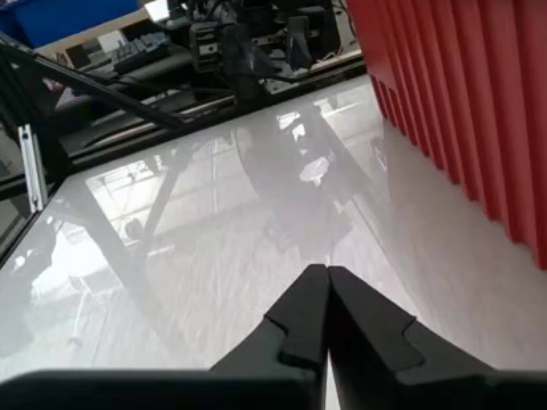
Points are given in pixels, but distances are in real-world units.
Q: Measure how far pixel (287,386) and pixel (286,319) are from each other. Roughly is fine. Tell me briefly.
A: Somewhere around 39 mm.
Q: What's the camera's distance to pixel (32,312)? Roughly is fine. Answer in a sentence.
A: The depth is 414 mm.
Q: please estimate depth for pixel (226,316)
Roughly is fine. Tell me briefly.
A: About 329 mm.
